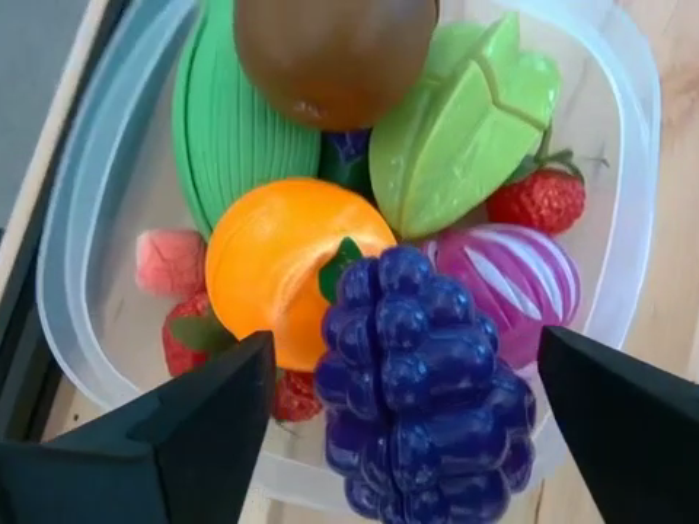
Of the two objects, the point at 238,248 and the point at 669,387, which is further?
the point at 238,248

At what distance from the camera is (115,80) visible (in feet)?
0.514

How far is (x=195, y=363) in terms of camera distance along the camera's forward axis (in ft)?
0.461

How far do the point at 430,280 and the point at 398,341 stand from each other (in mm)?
15

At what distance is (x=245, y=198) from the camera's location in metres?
0.121

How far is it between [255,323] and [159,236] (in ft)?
0.200

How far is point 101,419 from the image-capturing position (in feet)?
0.218

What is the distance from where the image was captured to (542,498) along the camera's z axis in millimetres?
160

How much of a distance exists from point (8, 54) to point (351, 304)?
4.722ft

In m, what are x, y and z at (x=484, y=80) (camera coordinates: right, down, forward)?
(0.038, -0.052, 0.134)

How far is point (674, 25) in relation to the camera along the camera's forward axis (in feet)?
0.583

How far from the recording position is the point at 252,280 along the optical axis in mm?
111

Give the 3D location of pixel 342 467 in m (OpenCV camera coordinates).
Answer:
(-0.001, 0.044, 0.100)

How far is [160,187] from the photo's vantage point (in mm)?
183

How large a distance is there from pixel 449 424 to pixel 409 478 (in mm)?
13

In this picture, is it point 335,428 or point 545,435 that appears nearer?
point 335,428

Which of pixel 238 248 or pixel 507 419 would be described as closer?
pixel 507 419
